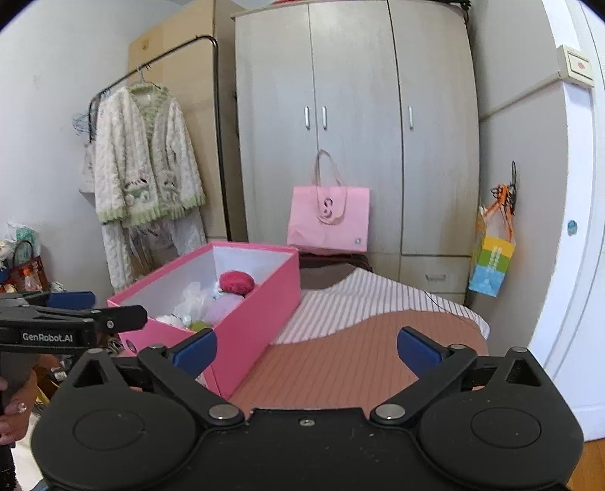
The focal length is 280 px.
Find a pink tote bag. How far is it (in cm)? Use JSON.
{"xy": [328, 217], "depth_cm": 107.9}
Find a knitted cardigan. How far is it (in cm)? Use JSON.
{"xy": [146, 167], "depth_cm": 101.9}
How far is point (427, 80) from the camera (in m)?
0.892
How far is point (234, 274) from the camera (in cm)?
46.9
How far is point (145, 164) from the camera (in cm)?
101.6
